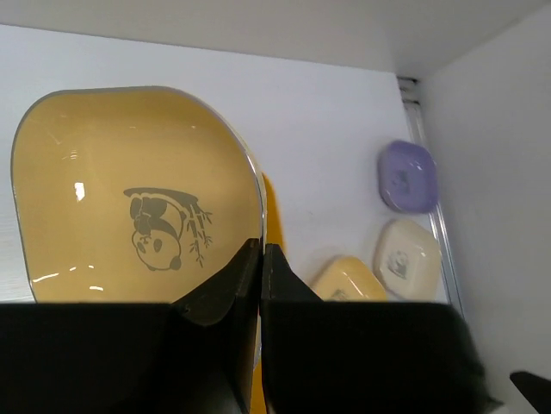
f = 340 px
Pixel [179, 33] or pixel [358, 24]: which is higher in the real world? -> pixel [358, 24]
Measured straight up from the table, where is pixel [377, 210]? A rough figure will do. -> 0 centimetres
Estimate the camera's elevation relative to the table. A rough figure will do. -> 48 centimetres
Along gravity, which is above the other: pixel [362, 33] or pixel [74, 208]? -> pixel [74, 208]
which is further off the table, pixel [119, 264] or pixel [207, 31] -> pixel [119, 264]
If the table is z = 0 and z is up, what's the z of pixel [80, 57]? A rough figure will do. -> 0 centimetres
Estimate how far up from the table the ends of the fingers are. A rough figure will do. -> 34 centimetres
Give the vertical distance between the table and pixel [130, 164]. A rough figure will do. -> 28 centimetres
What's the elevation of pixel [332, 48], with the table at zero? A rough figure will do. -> 4 centimetres
